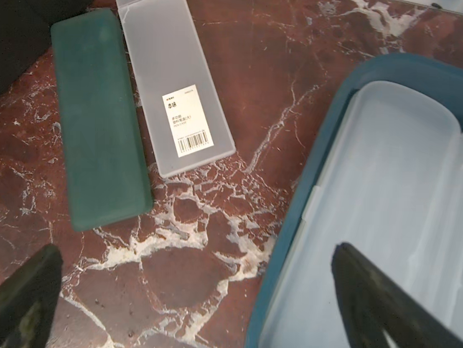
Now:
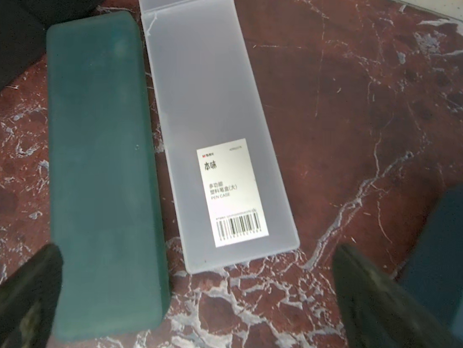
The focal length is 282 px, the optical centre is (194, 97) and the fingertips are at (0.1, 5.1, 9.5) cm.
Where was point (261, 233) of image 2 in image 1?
[208, 144]
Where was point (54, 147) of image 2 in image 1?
[62, 108]
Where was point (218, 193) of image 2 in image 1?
[178, 122]
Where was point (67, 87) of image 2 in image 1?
[69, 65]
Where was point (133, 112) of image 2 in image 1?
[117, 79]
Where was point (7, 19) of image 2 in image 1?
[23, 20]
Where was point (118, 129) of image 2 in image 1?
[107, 90]
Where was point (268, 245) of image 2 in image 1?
[214, 152]
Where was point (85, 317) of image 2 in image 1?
[92, 211]
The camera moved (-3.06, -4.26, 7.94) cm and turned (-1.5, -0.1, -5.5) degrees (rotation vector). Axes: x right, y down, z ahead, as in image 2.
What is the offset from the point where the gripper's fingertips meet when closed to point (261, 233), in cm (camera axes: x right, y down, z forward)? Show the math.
Same point in image 1: (208, 144)
Lens distortion: small
Corrected for the turn = (208, 144) rotated by (1.5, 0.1, 5.5) degrees = (204, 138)
Parallax in y = 138 - 233 = -95 px
Pixels from centre = 138 - 97 = 41 px
Depth = (focal length * move down - pixels from centre * move ahead) / parallax = (282 * (-4.26) - 41 * 7.94) / (-95) = (-1201.32 - 325.54) / (-95) = -1526.86 / (-95) = 16.1 cm
Right of the camera: about 3.8 cm
Down from the camera: about 7.2 cm
From the fingertips = (right, down, depth) - fingertips = (3.8, 7.2, 16.1) - (0.1, 5.1, 9.5) = (3.7, 2.1, 6.6) cm
Between the fingers? no
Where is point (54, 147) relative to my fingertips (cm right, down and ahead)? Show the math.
Same point in image 1: (62, 108)
Lens distortion: small
Corrected for the turn = (62, 108) rotated by (1.5, 0.1, 5.5) degrees = (63, 88)
Parallax in y = 88 - 147 = -59 px
Pixels from centre = 88 - 97 = -9 px
Depth = (focal length * move down - pixels from centre * move ahead) / parallax = (282 * (-4.26) - (-9) * 7.94) / (-59) = (-1201.32 - (-71.46)) / (-59) = -1129.86 / (-59) = 19.2 cm
Right of the camera: about -9.5 cm
Down from the camera: about 3.2 cm
From the fingertips = (right, down, depth) - fingertips = (-9.5, 3.2, 19.2) - (0.1, 5.1, 9.5) = (-9.6, -1.9, 9.7) cm
Between the fingers? no
